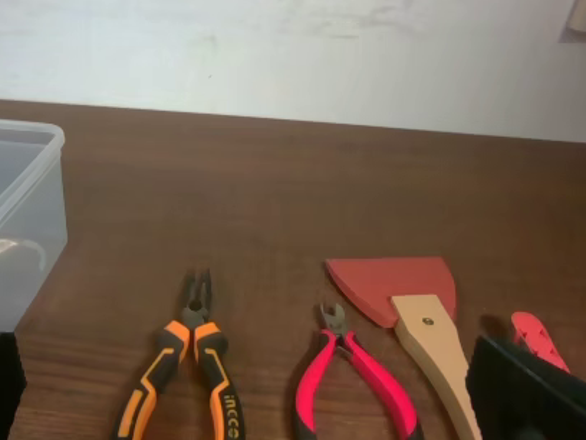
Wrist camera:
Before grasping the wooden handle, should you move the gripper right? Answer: Yes.
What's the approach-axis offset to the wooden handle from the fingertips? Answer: About 0.163 m.
